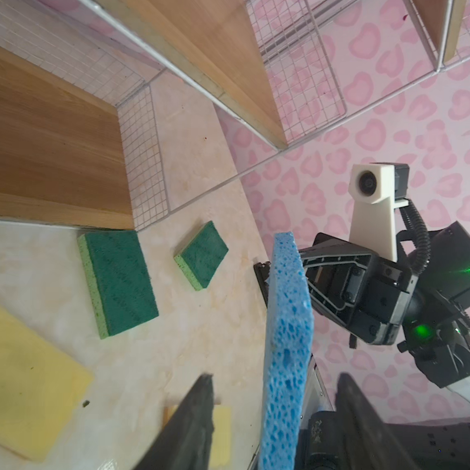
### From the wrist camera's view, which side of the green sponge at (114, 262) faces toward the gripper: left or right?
Right

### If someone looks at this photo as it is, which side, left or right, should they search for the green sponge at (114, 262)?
Left

